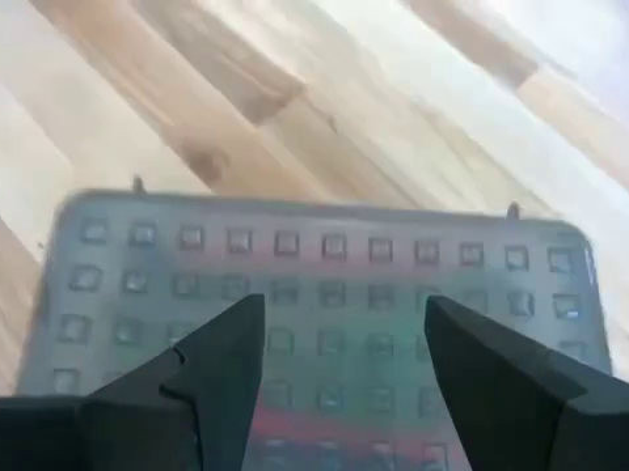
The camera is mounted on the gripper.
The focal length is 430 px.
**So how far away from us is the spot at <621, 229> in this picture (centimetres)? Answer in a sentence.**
The spot at <621, 229> lies at roughly 23.7 cm from the camera.

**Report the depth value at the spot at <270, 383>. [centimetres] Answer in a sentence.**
The distance between the lens and the spot at <270, 383> is 13.8 cm.

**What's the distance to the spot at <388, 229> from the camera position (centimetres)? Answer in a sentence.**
The range from the camera to the spot at <388, 229> is 15.8 cm.

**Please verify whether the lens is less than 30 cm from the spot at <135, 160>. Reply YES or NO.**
YES

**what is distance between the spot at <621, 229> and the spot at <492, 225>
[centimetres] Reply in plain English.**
Straight-line distance, the spot at <621, 229> to the spot at <492, 225>: 12.7 cm.

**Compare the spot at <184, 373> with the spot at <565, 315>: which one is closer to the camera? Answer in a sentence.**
Looking at the spot at <184, 373> and the spot at <565, 315>, what sits nearer the lens is the spot at <184, 373>.

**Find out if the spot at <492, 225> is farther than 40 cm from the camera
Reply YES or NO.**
NO

